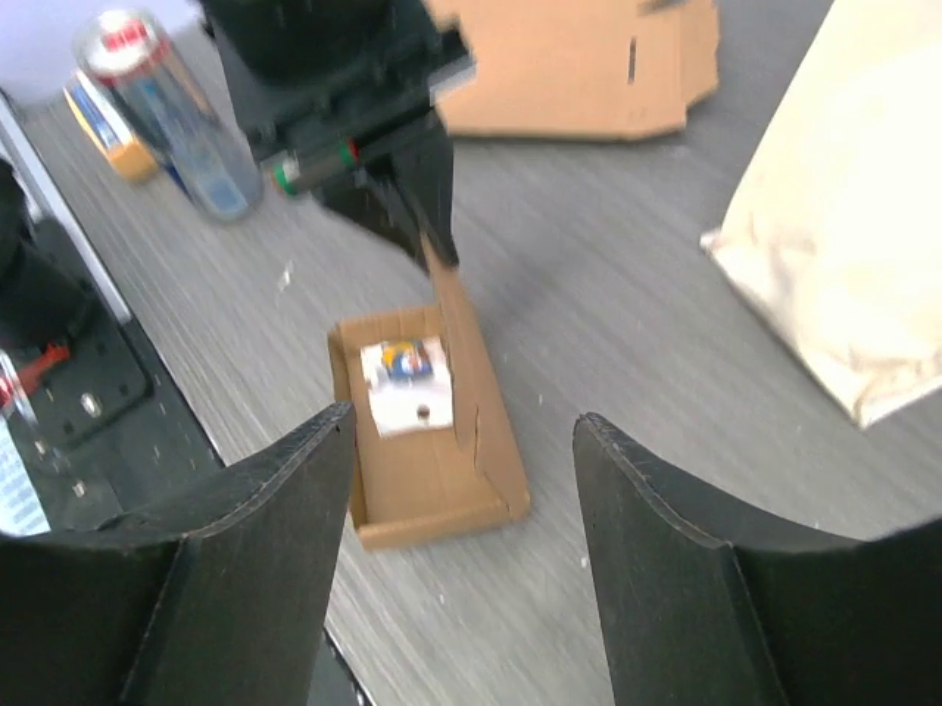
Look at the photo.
Q1. lateral offset of the small white card near (x=406, y=374) from the end effector's fingertips. Use inches.
A1. left: 1.5

Q2. lateral offset of the cardboard near (x=610, y=69) from the end effector's fingertips. Use inches.
A2. right: 4.2

Q3. Robot, how far forward along the gripper's axis is the cardboard near (x=610, y=69) from your fingertips (inches)?
A3. 14.7

Q4. How far forward until the jaws are level with the small white card near (x=406, y=374) (inches)?
A4. 5.0

